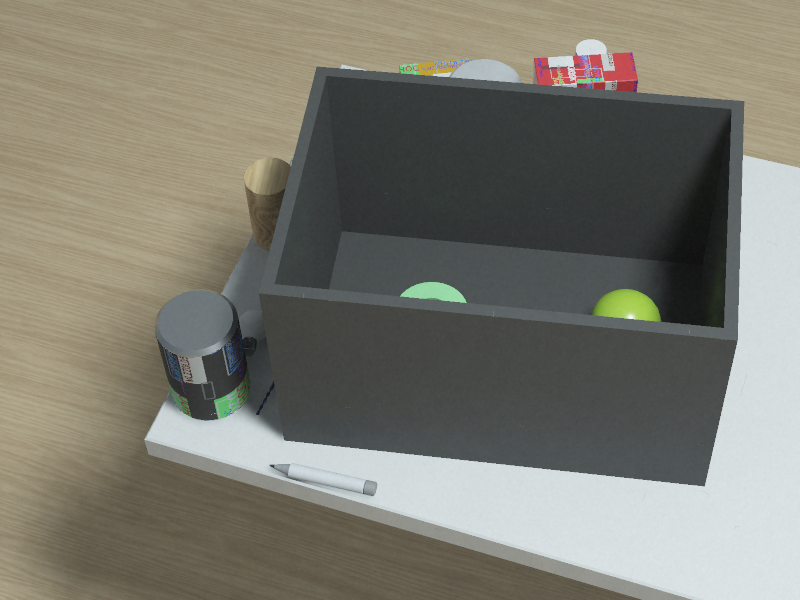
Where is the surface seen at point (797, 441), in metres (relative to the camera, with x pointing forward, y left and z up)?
(1.440, -0.358, -0.127)

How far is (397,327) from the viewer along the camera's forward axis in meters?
1.29

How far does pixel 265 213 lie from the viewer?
155.0cm

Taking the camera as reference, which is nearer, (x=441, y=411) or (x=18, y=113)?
(x=441, y=411)

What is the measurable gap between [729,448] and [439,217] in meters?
0.36

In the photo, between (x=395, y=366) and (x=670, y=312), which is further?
(x=670, y=312)

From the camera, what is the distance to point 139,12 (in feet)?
9.21

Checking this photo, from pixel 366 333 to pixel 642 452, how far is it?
10.69 inches

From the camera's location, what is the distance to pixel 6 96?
269.1cm

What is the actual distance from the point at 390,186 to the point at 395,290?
10.2cm

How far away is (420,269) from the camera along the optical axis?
1.57 m

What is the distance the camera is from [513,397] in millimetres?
1349

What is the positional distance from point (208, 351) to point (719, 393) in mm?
437

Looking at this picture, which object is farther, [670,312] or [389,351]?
[670,312]

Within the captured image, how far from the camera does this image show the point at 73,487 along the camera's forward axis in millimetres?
2220

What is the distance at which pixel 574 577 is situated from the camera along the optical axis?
1.39 m

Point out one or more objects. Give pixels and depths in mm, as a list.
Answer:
- cylinder (265,196): 1529 mm
- can (203,354): 1391 mm

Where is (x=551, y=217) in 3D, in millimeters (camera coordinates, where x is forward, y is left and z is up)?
(1541, -146, 79)
